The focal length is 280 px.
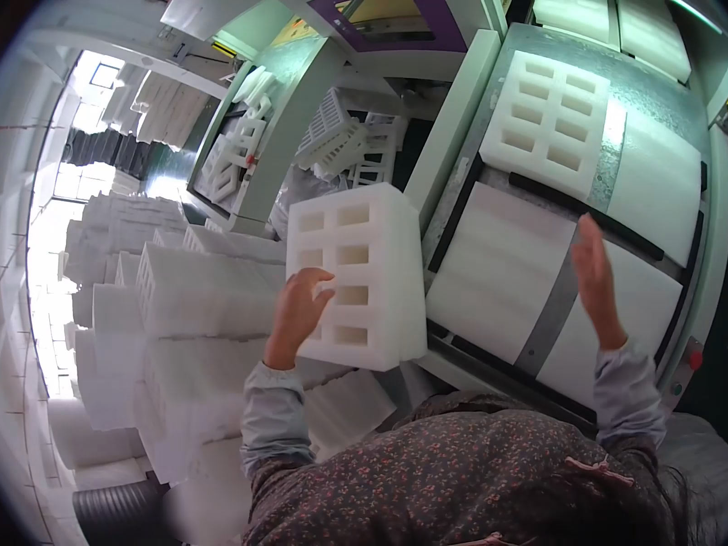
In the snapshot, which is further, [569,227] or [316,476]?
[569,227]

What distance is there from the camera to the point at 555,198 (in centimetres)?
45.6

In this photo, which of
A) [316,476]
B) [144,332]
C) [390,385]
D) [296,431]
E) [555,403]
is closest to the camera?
[316,476]

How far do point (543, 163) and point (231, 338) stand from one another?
4.153 ft

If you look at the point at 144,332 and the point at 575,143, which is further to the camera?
the point at 144,332

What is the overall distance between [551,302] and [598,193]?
0.841 ft

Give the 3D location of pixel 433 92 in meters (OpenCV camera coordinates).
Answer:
(0.352, -0.962, 1.226)

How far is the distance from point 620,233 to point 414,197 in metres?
0.463

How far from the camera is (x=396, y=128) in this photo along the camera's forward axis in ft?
4.829

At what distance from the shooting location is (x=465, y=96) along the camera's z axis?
1.786 ft

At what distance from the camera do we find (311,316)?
391 mm

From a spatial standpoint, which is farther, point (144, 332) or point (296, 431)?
point (144, 332)

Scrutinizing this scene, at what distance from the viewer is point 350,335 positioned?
460 millimetres

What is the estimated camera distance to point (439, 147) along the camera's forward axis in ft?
1.896

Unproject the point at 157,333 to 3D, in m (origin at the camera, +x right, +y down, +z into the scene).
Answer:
(-0.790, 0.220, 0.833)

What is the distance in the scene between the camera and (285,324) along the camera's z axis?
0.371 m

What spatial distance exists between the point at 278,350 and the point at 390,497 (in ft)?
0.811

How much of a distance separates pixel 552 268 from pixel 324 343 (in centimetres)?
45.5

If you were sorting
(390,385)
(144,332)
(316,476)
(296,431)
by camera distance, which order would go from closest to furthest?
(316,476) → (296,431) → (144,332) → (390,385)

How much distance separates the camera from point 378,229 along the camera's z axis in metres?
0.451

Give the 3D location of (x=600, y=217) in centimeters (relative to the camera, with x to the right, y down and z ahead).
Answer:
(46.9, -11.7, 40.4)

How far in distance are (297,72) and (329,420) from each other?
1.547 m

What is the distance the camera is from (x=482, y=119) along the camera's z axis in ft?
1.807
